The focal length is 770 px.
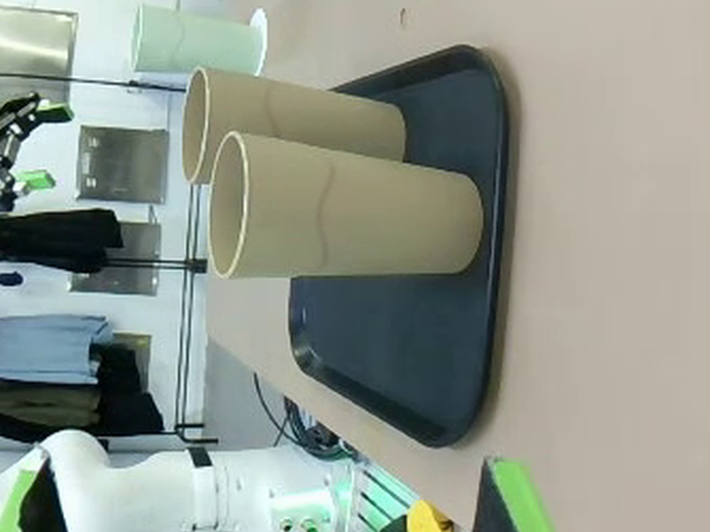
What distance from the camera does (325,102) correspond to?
1.845 ft

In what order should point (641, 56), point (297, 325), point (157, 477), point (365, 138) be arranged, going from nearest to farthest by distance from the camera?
point (641, 56), point (365, 138), point (297, 325), point (157, 477)

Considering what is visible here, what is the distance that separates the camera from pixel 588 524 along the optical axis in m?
0.373

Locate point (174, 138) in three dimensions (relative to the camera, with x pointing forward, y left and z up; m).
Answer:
(4.145, 0.991, 0.709)

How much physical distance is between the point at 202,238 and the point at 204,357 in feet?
2.246

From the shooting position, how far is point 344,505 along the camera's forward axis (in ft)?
3.137

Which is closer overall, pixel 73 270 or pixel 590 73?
pixel 590 73

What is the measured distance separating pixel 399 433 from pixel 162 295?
3.811 m

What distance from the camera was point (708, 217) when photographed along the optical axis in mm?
318

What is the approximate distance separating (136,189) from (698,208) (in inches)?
158.08

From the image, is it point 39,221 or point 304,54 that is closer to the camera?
point 304,54

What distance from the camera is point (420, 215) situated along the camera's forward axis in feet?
1.514

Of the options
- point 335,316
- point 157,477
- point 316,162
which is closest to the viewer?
point 316,162

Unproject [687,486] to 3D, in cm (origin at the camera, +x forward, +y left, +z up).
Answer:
(31.7, -15.2, -9.8)

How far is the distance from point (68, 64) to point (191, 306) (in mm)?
1521

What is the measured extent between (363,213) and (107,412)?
372.4 cm

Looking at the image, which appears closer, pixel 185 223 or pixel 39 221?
pixel 39 221

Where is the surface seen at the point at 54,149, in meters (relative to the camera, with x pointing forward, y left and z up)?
(3.908, 1.618, 0.637)

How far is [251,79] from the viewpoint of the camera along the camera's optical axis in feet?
1.780

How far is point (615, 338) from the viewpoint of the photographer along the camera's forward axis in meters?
0.369

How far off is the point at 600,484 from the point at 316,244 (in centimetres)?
20.3

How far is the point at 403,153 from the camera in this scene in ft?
1.898

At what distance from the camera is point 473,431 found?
18.88 inches
